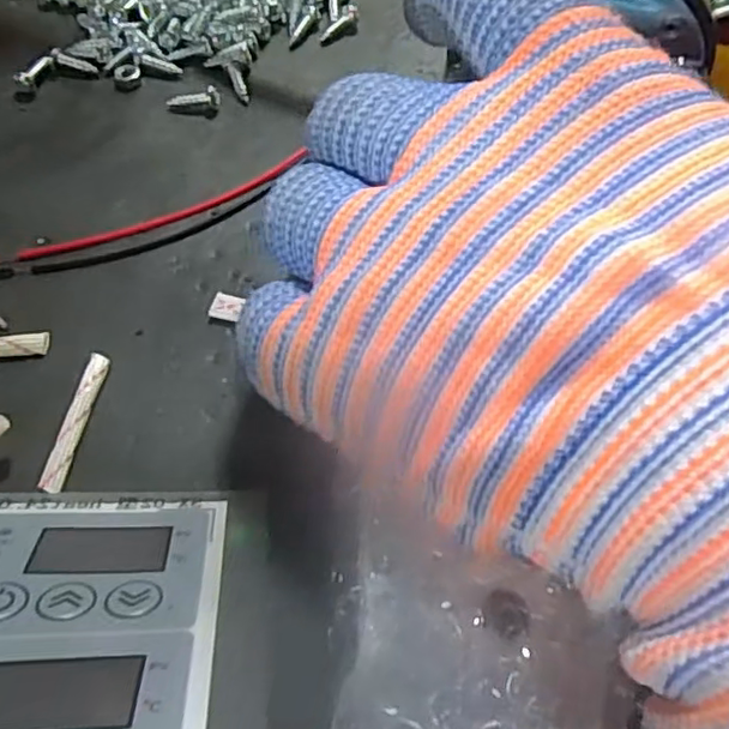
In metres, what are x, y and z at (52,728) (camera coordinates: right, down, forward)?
(-0.040, 0.047, 0.092)

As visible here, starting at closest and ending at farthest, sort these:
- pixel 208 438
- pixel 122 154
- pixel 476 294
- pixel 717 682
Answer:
pixel 717 682 < pixel 476 294 < pixel 208 438 < pixel 122 154

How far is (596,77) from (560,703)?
3.77 inches

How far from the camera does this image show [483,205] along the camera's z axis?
108 mm

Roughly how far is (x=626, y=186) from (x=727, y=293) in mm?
21

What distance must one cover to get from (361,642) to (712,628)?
5.3 cm

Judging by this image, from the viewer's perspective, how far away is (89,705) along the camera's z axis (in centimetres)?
9.6

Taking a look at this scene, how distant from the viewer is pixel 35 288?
6.70 inches

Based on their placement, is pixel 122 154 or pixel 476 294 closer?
pixel 476 294

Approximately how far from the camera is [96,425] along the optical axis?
152 mm

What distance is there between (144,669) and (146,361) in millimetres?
75

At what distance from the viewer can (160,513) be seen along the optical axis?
13.8cm

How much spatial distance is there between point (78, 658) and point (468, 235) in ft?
0.275

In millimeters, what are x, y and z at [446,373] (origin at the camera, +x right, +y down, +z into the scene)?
(12, 1, 104)

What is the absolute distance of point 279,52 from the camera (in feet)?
0.698

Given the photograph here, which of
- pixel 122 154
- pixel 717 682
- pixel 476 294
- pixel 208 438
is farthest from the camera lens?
pixel 122 154

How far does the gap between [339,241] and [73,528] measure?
72 millimetres

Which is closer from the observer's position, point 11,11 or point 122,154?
point 122,154

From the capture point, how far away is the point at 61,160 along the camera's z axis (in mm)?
191

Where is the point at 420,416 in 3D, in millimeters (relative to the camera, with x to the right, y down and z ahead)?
(8, 8, 107)

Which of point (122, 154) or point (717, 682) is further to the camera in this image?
point (122, 154)

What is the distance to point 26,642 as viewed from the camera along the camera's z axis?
0.106 metres

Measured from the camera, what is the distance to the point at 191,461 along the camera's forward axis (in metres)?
0.150
